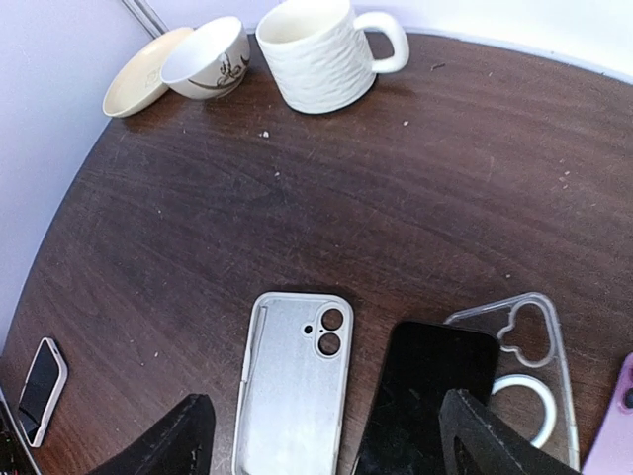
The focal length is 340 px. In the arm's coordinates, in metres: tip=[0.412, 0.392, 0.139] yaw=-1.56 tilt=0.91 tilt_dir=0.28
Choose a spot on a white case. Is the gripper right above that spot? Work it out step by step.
White case: at (291, 403)
Going straight down, the gripper lands at: (386, 398)
Gap right in the image ≈ -0.069 m
Gap up in the image ≈ -0.003 m
Image right, in the arm's axes = (cos(yaw), sin(yaw)) = (cos(-1.56), sin(-1.56)) = (0.011, -1.000)
Image up, in the arm's axes = (-sin(yaw), cos(yaw)) = (1.000, 0.011)
Move = gap right × image right + gap up × image up = -0.069 × (0.011, -1.000) + (-0.003) × (1.000, 0.011) = (-0.004, 0.069) m
Goal = tip + move = (0.412, 0.392) + (-0.004, 0.069) = (0.408, 0.461) m
Length of the move = √((-0.004)² + 0.069²) = 0.069 m
Lined up (within 0.02 m)? 0.069 ≥ 0.02, so no
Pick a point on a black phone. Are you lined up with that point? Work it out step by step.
Black phone: at (431, 360)
Going straight down, the gripper lands at: (386, 398)
Gap right in the image ≈ 0.029 m
Gap up in the image ≈ 0.021 m
Image right, in the arm's axes = (cos(yaw), sin(yaw)) = (cos(-1.56), sin(-1.56)) = (0.011, -1.000)
Image up, in the arm's axes = (-sin(yaw), cos(yaw)) = (1.000, 0.011)
Move = gap right × image right + gap up × image up = 0.029 × (0.011, -1.000) + 0.021 × (1.000, 0.011) = (0.021, -0.029) m
Goal = tip + move = (0.412, 0.392) + (0.021, -0.029) = (0.433, 0.363) m
Length of the move = √(0.021² + (-0.029)²) = 0.036 m
Lined up (within 0.02 m)? 0.036 ≥ 0.02, so no
